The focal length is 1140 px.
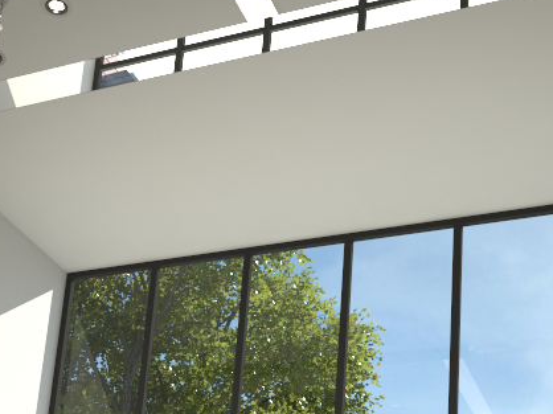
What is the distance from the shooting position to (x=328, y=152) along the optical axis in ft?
28.0

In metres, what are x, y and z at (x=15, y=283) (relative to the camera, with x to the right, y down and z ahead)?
(-2.18, 0.61, 9.54)

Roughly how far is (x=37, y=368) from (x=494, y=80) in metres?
4.40

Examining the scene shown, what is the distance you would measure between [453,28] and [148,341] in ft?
12.4

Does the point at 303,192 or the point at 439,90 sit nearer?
the point at 439,90

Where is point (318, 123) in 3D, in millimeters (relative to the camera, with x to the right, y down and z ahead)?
(273, -540, 8251)

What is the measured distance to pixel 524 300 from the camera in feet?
28.5

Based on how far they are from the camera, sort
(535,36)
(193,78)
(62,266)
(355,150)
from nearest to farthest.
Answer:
(535,36)
(193,78)
(355,150)
(62,266)

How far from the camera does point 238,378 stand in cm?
918

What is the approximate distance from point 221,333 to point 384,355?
1422 mm

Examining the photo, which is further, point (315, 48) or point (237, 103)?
point (237, 103)

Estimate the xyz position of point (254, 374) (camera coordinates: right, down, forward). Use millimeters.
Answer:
(-162, 1326, 9184)

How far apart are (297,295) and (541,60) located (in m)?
2.79

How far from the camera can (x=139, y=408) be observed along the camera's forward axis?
9386mm

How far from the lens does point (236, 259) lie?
9.81m

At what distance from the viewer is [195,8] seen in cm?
731

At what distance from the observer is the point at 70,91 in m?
8.06

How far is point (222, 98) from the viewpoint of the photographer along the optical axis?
8055 mm

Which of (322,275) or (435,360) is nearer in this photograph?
(435,360)

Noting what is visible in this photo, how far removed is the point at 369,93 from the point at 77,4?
6.48 feet

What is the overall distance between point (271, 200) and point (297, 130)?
3.13 feet

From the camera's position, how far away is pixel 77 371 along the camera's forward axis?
387 inches

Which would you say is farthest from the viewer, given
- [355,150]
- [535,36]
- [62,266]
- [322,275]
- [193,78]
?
[62,266]
